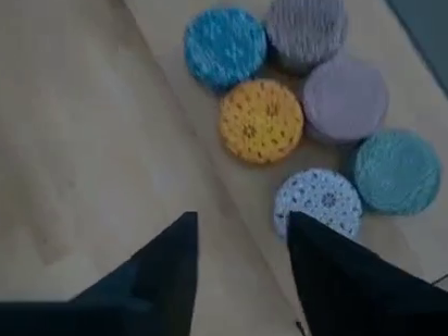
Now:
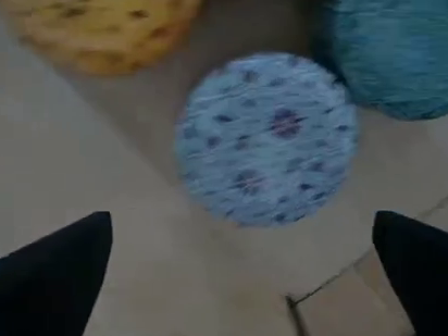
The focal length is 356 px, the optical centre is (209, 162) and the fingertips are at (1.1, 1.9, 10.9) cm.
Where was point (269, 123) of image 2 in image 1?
[321, 197]
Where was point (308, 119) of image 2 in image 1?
[339, 200]
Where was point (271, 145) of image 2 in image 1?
[321, 208]
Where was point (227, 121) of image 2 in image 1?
[303, 192]
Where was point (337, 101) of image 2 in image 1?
[353, 195]
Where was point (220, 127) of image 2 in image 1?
[299, 194]
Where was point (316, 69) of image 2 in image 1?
[345, 179]
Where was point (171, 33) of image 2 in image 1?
[285, 151]
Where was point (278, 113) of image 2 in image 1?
[326, 194]
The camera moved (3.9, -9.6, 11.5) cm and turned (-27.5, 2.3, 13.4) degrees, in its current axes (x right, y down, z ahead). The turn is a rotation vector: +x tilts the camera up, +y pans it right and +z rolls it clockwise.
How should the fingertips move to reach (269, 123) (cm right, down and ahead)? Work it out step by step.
Match in image 1: (321, 197)
Lens distortion: small
Corrected for the turn = (321, 197) rotated by (27.5, -2.3, -13.4) degrees = (299, -7)
Disparity in y = -7 - 123 = -130 px
Pixels from centre = -7 - 162 = -169 px
Depth = (focal length * move down - pixels from centre * move ahead) / disparity = (356 * (-9.6) - (-169) * 11.5) / (-130) = (-3417.6 - (-1943.5)) / (-130) = -1474.1 / (-130) = 11.3 cm
Right of the camera = (x - centre x) * depth / focal length = (269 - 209) * 11.3 / 356 = 1.9 cm
Down from the camera = (y - centre y) * depth / focal length = (123 - 162) * 11.3 / 356 = -1.2 cm
From the fingertips = (right, down, depth) - fingertips = (1.9, -1.2, 11.3) - (1.1, 1.9, 10.9) = (0.8, -3.1, 0.4) cm
Is that point where the fingertips would close? no
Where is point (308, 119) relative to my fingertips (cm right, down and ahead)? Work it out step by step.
Match in image 1: (339, 200)
Lens distortion: small
Corrected for the turn = (339, 200) rotated by (27.5, -2.3, -13.4) degrees = (318, -9)
Disparity in y = -9 - 119 = -128 px
Pixels from centre = -9 - 162 = -171 px
Depth = (focal length * move down - pixels from centre * move ahead) / disparity = (356 * (-9.6) - (-171) * 11.5) / (-128) = (-3417.6 - (-1966.5)) / (-128) = -1451.1 / (-128) = 11.3 cm
Right of the camera = (x - centre x) * depth / focal length = (308 - 209) * 11.3 / 356 = 3.1 cm
Down from the camera = (y - centre y) * depth / focal length = (119 - 162) * 11.3 / 356 = -1.4 cm
From the fingertips = (right, down, depth) - fingertips = (3.1, -1.4, 11.3) - (1.1, 1.9, 10.9) = (2.0, -3.3, 0.4) cm
Is that point where the fingertips would close? no
